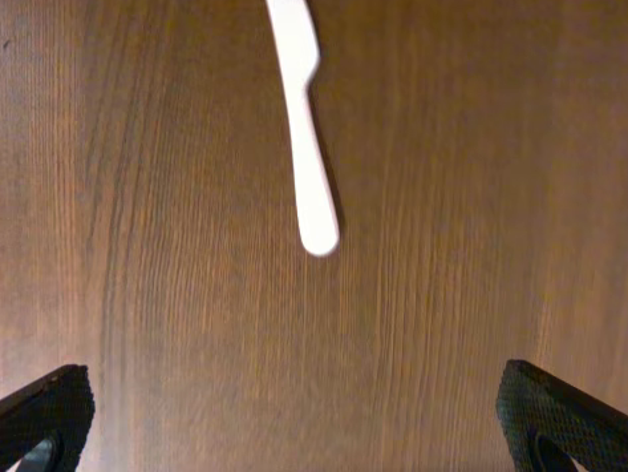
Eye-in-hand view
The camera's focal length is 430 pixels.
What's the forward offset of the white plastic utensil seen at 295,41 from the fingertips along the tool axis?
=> 19.5 cm
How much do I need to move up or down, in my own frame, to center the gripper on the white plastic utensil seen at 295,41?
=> up: 6.2 cm
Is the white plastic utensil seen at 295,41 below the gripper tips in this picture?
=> no
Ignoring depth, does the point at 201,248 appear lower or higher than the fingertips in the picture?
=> higher
